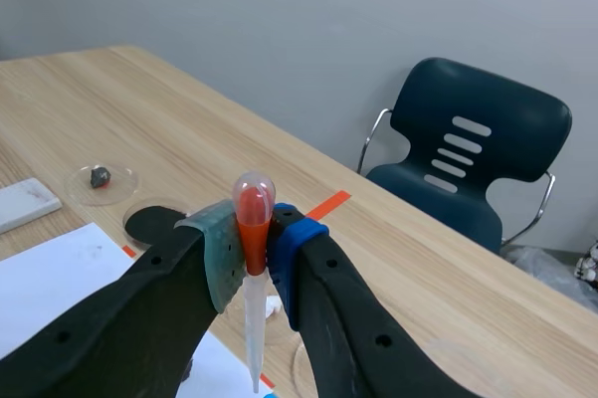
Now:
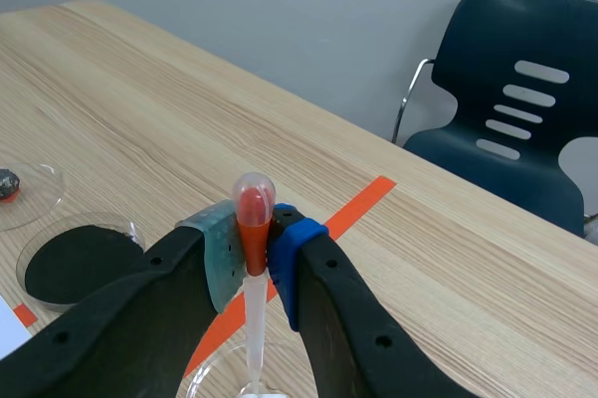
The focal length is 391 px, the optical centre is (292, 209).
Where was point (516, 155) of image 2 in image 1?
[455, 189]
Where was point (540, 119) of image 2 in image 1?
[472, 162]
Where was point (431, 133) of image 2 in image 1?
[389, 167]
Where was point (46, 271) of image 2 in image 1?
[136, 229]
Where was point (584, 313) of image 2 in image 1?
[455, 276]
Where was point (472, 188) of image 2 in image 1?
[400, 202]
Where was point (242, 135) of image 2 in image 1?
[250, 157]
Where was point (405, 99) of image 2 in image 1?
[368, 139]
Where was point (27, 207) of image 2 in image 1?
[116, 192]
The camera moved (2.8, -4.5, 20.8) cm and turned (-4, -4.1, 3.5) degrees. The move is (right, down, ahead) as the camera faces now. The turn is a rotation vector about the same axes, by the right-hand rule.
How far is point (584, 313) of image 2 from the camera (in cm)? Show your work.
In image 1: (455, 276)
Lens distortion: small
Corrected for the turn = (455, 276) rotated by (4, 4.1, -3.5) degrees = (490, 239)
Disparity in x = 490 - 584 = -94 px
Pixels from centre = 490 - 292 = 198 px
Depth = (focal length × move right - pixels from centre × move ahead) / disparity = (391 × 2.8 - 198 × 20.8) / (-94) = (1094.8 - 4118.4) / (-94) = -3023.6 / (-94) = 32.2 cm
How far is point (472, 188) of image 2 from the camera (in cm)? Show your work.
In image 1: (400, 202)
Lens distortion: small
Corrected for the turn = (400, 202) rotated by (4, 4.1, -3.5) degrees = (430, 167)
Disparity in x = 430 - 472 = -42 px
Pixels from centre = 430 - 292 = 138 px
Depth = (focal length × move right - pixels from centre × move ahead) / disparity = (391 × 2.8 - 138 × 20.8) / (-42) = (1094.8 - 2870.4) / (-42) = -1775.6 / (-42) = 42.3 cm
